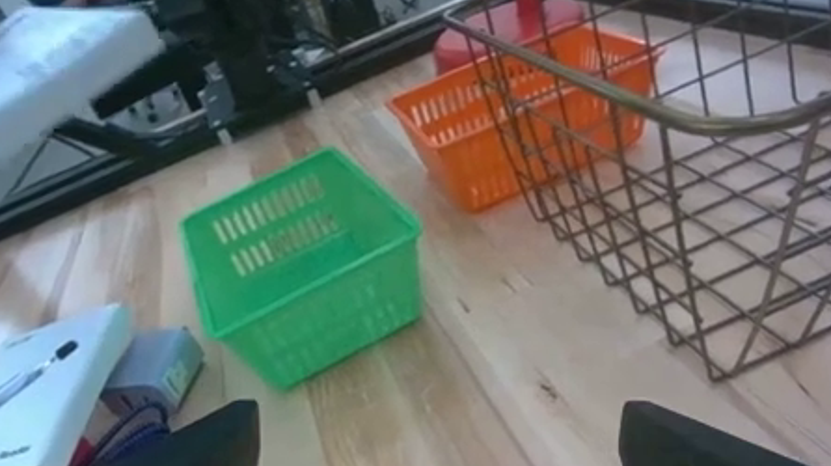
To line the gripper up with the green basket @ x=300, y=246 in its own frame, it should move 6.8 cm left and 4.3 cm down.
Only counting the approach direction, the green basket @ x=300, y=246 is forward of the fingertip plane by 30.7 cm.
